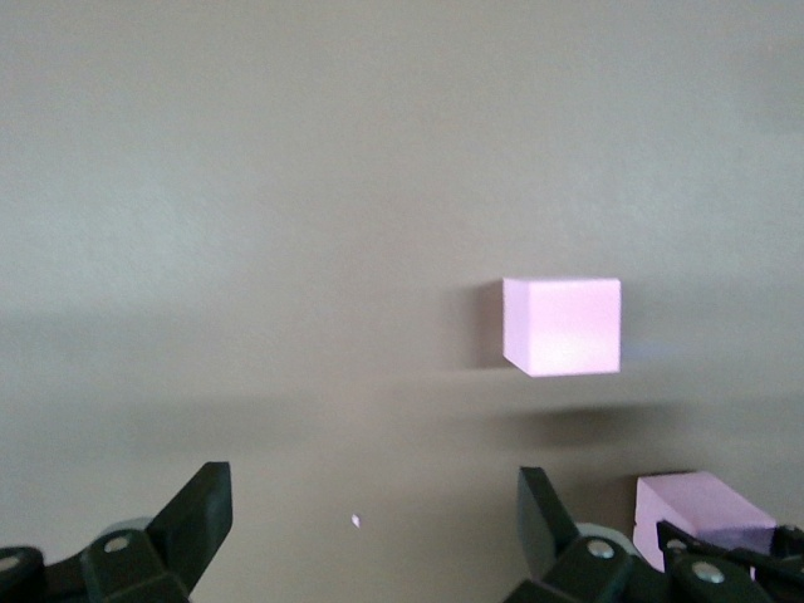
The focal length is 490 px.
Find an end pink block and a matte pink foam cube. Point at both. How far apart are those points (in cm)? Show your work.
End pink block: at (694, 501), depth ≈ 32.9 cm
Matte pink foam cube: at (562, 323), depth ≈ 31.1 cm
Difference across the image ≈ 15.6 cm
Depth difference = 32.9 − 31.1 = 1.8 cm
Straight-line distance = √(difference across the image² + depth difference²) = √(15.6² + 1.8²) = 15.7 cm
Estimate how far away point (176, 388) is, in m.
0.351
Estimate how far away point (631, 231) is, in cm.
37.1
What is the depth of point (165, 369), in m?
0.350
